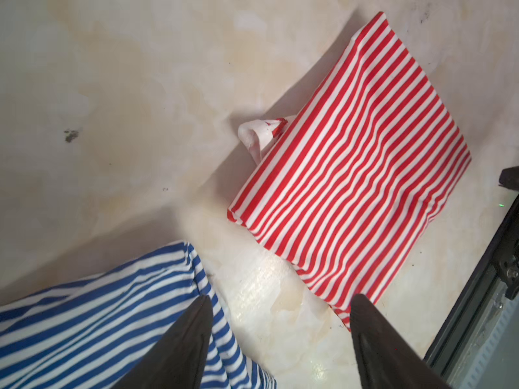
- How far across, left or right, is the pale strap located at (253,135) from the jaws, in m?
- Close to 0.016 metres to the left.
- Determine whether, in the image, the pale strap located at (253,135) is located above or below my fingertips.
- The pale strap located at (253,135) appears above the fingertips in the image.
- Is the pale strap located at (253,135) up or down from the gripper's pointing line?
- You'd move up.
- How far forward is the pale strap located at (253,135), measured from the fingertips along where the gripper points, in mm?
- Looks like 108 millimetres.
